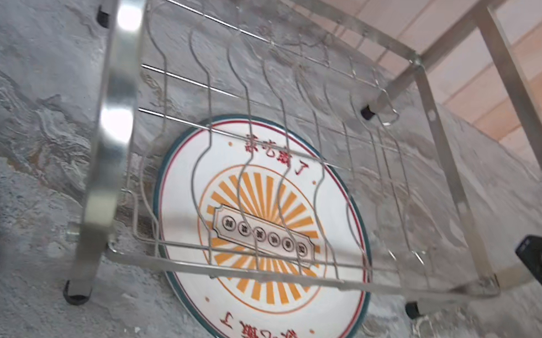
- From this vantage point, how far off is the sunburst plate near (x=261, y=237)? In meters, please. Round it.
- 0.31 m
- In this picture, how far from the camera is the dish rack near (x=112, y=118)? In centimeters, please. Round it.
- 13 cm
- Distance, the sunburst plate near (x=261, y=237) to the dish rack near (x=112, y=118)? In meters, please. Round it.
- 0.20 m
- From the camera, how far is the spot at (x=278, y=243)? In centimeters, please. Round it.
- 31 cm
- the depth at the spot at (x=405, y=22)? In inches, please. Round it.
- 21 in
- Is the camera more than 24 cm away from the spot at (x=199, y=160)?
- Yes
